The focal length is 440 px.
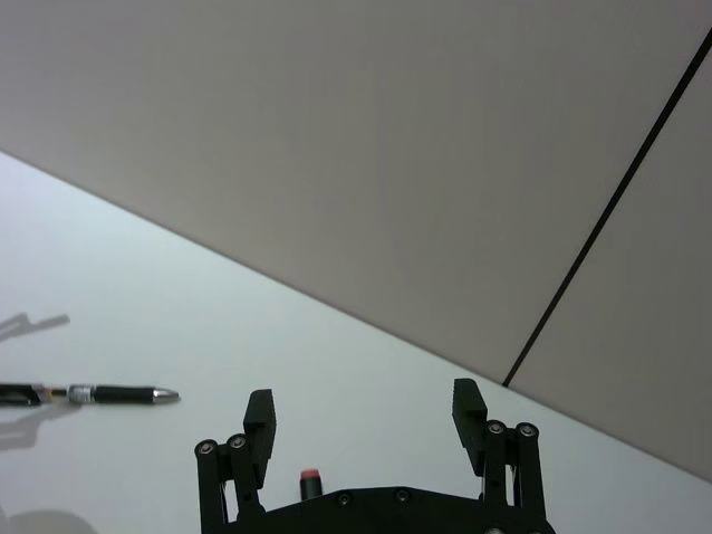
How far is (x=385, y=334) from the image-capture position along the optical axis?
39.7 cm

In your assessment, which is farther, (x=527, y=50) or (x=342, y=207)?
(x=342, y=207)

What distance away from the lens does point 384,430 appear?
12.96 inches

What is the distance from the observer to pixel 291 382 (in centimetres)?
35.0

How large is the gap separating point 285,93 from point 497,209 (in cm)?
16.8

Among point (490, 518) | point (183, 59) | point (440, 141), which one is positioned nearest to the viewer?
point (490, 518)

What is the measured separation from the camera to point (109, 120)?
1.391 feet

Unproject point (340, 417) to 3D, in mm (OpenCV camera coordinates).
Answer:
(-11, 114, 334)

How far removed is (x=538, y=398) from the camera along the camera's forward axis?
1.171ft

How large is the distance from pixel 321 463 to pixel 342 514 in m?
0.211

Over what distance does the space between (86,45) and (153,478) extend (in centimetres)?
36.1

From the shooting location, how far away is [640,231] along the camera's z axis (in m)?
0.248

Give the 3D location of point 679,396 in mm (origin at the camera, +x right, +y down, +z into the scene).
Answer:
(217, 87, 294)

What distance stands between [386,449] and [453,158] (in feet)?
0.686

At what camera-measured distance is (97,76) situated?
15.63 inches

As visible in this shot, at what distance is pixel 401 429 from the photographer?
332 millimetres

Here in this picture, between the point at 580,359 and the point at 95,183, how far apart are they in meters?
0.520

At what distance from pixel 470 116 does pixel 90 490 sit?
32.7 centimetres

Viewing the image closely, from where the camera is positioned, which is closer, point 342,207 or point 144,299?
point 342,207

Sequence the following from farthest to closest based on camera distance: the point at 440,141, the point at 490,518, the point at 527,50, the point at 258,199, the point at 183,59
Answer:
the point at 258,199
the point at 183,59
the point at 440,141
the point at 527,50
the point at 490,518

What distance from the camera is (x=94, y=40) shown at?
373 mm

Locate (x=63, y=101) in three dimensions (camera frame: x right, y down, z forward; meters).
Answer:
(-0.298, -0.169, 0.441)

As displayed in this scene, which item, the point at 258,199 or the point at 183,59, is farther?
the point at 258,199
